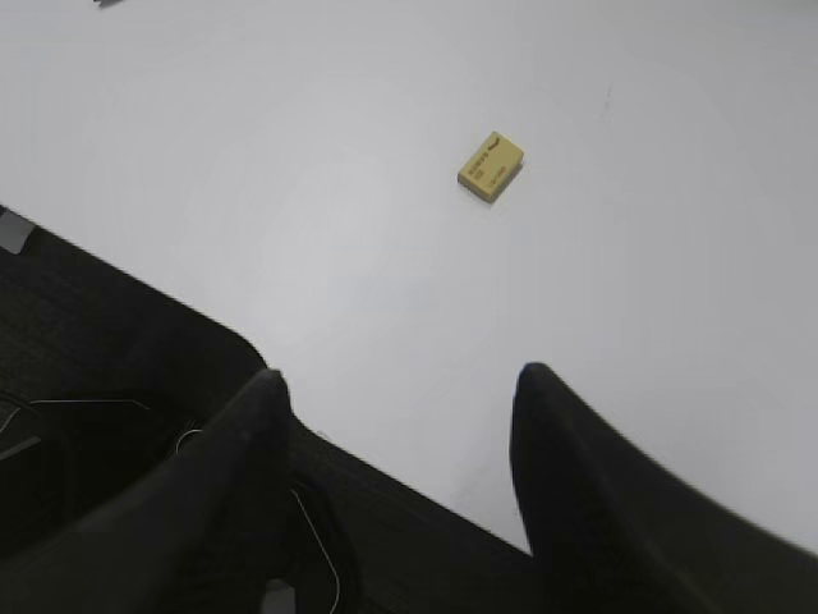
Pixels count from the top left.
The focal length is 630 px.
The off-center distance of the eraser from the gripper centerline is 5.0 cm to the right.
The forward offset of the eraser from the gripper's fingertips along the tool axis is 22.4 cm.
